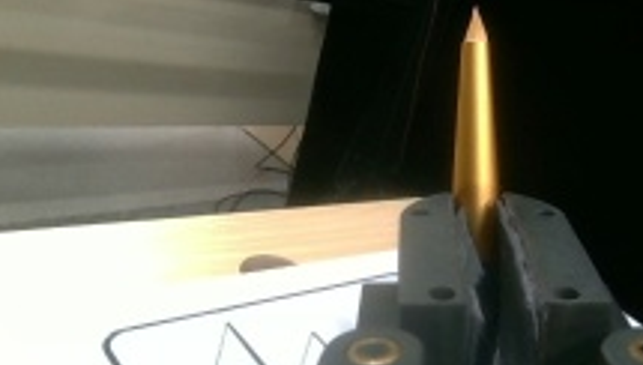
> What's the camera depth reading for point (70, 91)? (Unit: meters) Just the number.
1.53
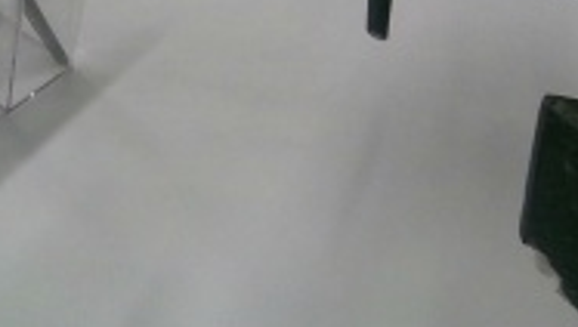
> What's the camera depth reading for point (23, 248)? (Unit: meters) Just the number.
0.20
